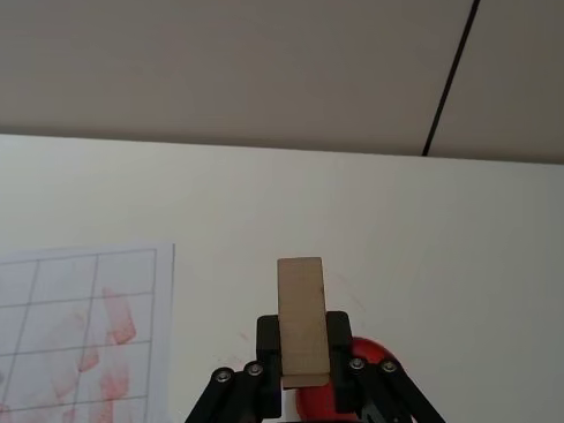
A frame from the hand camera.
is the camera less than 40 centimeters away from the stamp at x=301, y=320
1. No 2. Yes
2
